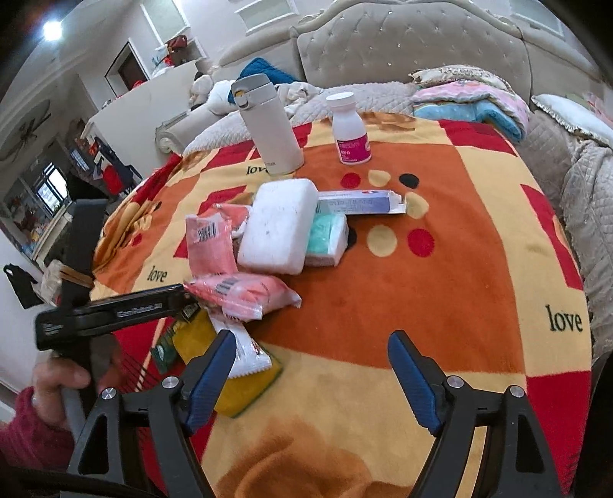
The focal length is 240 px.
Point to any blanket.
[459, 287]
